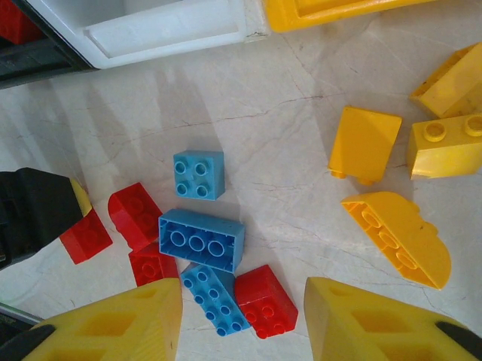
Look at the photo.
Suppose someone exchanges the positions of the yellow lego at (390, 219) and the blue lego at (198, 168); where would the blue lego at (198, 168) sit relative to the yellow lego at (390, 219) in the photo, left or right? right
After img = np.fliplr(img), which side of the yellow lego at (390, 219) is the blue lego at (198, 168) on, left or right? right
